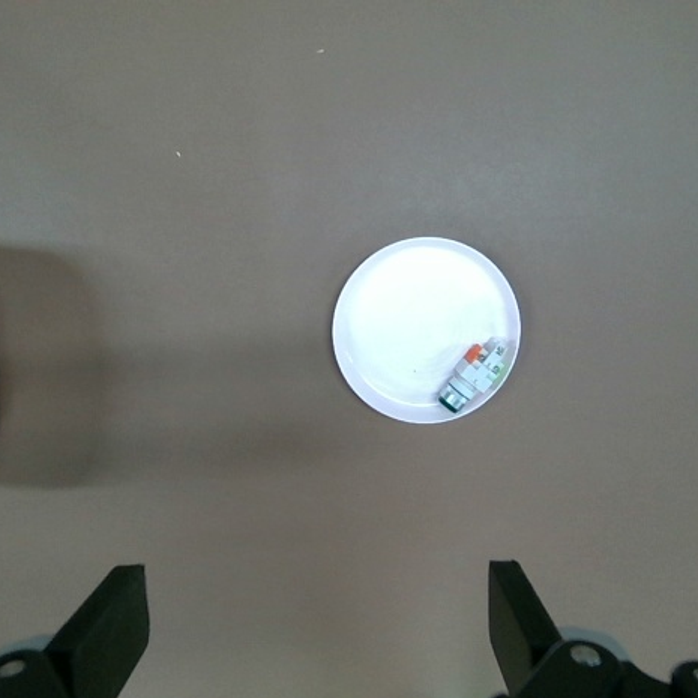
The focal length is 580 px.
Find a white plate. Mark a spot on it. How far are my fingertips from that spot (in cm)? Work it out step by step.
Where the fingertips would meet: pixel (317, 574), depth ≈ 16.4 cm
White plate: pixel (424, 299), depth ≈ 58.1 cm
Forward = object depth − fingertip depth = 58.1 − 16.4 = 41.7 cm
Right of the fingertips ≈ 7.9 cm
Down from the fingertips ≈ -12.3 cm
Straight-line distance = √(forward² + right² + down²) = √(41.7² + 7.9² + (-12.3)²) = 44.2 cm
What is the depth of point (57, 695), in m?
0.094
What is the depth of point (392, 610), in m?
0.640
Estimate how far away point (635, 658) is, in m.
0.644
